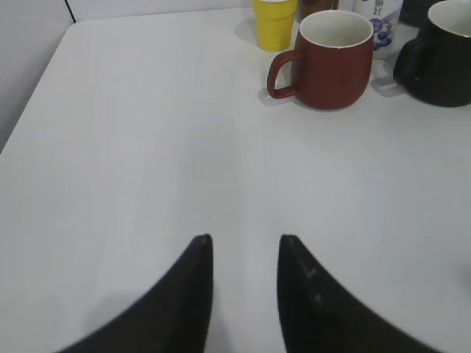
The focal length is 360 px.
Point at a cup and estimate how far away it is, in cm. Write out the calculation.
Pixel: (331, 56)
Opposite edges: (291, 50), (370, 68)
Apparent span = sqrt((370 - 291)^2 + (68 - 50)^2) = 81 px
Physical span ≈ 8.8 cm
Depth = focal length * physical span / apparent span = 360 * 8.8 / 81 = 39.1 cm
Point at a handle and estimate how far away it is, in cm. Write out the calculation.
Pixel: (406, 69)
Opposite edges: (400, 55), (419, 63)
Apparent span = sqrt((419 - 400)^2 + (63 - 55)^2) = 21 px
Physical span ≈ 2.2 cm
Depth = focal length * physical span / apparent span = 360 * 2.2 / 21 = 37.7 cm
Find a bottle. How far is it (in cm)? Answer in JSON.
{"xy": [381, 12], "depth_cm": 43.9}
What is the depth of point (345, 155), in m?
0.373
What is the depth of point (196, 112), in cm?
43.5
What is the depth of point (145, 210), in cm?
34.3
